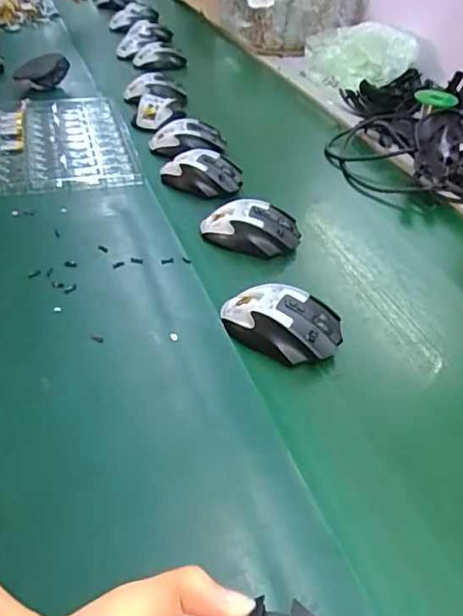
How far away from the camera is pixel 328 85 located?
1.059 metres

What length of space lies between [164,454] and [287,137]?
97.3 cm

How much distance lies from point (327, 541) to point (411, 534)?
0.066 m

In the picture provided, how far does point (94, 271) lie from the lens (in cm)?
55.5

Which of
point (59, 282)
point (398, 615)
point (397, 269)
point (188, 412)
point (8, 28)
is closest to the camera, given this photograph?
point (398, 615)

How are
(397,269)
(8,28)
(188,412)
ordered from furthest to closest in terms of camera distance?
(8,28) > (397,269) > (188,412)

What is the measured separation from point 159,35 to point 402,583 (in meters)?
1.265

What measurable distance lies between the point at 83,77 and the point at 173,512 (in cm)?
95.9

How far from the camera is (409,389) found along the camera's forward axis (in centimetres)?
47.5

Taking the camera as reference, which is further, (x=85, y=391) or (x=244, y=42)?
(x=244, y=42)

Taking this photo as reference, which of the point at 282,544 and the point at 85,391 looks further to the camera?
the point at 85,391

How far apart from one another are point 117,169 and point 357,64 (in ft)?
2.033

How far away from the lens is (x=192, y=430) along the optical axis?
407 mm

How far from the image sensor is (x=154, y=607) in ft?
0.700

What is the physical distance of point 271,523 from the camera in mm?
353

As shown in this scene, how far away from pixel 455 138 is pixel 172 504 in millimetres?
663

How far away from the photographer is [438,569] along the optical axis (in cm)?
35.5

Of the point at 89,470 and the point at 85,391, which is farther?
the point at 85,391

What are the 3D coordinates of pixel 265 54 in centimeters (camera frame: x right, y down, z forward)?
(7.9, -60.3, 126.0)

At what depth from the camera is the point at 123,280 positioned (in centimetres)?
54.7

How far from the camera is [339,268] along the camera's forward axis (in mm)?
608

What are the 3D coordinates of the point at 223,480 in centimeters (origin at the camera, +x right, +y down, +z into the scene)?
(-0.6, 12.6, 37.7)

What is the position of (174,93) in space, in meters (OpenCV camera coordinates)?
(-0.107, -0.400, 0.980)
